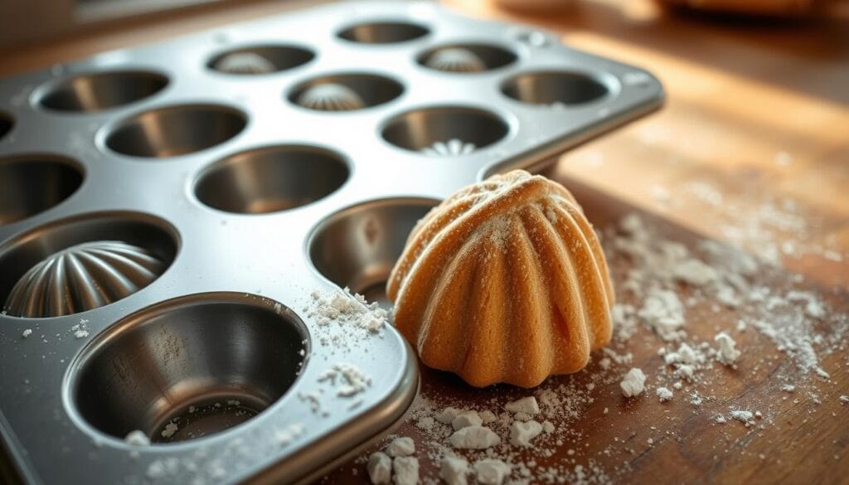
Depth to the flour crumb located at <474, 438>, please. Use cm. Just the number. 21.2
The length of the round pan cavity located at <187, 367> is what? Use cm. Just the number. 4.9
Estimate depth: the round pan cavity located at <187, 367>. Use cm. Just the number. 23.0
